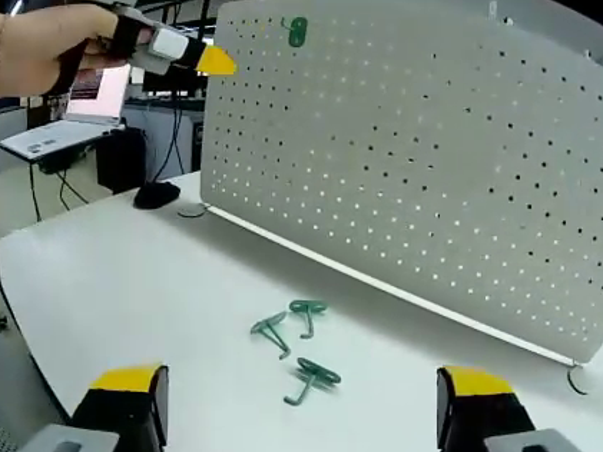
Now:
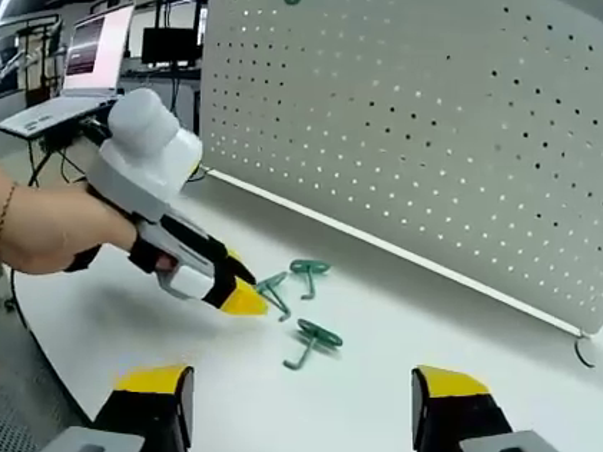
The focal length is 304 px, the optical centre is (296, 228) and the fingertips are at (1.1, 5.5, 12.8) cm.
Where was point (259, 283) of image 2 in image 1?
[260, 322]
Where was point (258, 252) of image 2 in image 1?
[259, 292]
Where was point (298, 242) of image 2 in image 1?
[298, 284]
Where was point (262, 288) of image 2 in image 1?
[263, 326]
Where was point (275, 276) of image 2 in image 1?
[275, 316]
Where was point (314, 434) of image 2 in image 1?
out of view
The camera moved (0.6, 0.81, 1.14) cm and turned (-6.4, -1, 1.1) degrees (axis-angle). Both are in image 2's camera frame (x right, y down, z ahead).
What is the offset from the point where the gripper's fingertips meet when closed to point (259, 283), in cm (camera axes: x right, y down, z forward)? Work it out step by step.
Same point in image 1: (260, 322)
Lens distortion: small
With the camera's turn undone = (260, 322) rotated by (6.4, 1, -1.1) degrees = (268, 286)
Shift in x = 268 - 259 = 9 px, too small to triangulate
Depth by eye: about 30.3 cm
Right of the camera: about -3.7 cm
Down from the camera: about 5.7 cm
From the fingertips = (right, down, depth) - fingertips = (-3.7, 5.7, 30.3) - (1.1, 5.5, 12.8) = (-4.8, 0.2, 17.5) cm
Would the fingertips close on that exact spot? no
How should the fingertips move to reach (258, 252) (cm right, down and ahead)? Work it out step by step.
Same point in image 1: (259, 292)
Lens distortion: small
With the camera's turn undone = (259, 292) rotated by (6.4, 1, -1.1) degrees = (266, 258)
Shift in x = 266 - 258 = 8 px, too small to triangulate
Depth by eye: about 35.8 cm
Right of the camera = (x - centre x) * depth / focal length = (258 - 296) * 35.8 / 304 = -4.5 cm
Down from the camera = (y - centre y) * depth / focal length = (252 - 228) * 35.8 / 304 = 2.8 cm
From the fingertips = (right, down, depth) - fingertips = (-4.5, 2.8, 35.8) - (1.1, 5.5, 12.8) = (-5.6, -2.7, 23.0) cm
Would the fingertips close on that exact spot? no
